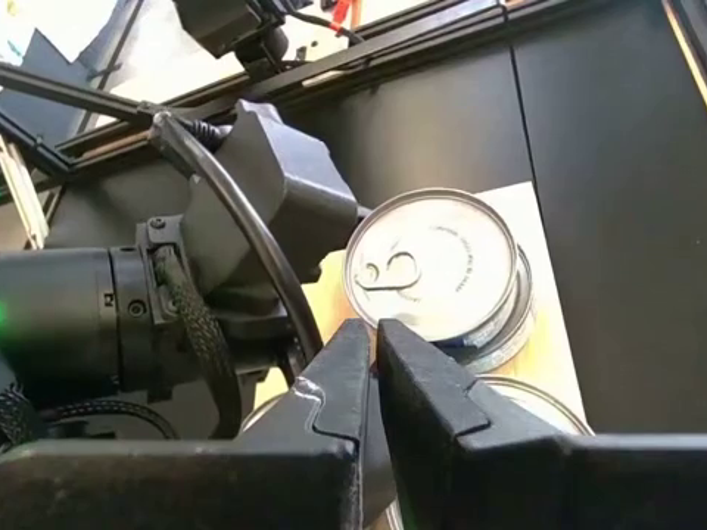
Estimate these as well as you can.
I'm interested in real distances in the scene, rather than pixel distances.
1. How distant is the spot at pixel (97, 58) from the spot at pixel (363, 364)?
~329.2 cm
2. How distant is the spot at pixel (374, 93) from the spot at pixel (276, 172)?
~38.1 cm
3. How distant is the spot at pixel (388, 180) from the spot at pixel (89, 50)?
~302.4 cm
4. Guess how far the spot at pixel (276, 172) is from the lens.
~15.5 cm
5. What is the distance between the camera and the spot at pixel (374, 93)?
~50.2 cm
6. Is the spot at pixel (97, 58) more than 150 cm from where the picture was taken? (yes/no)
yes
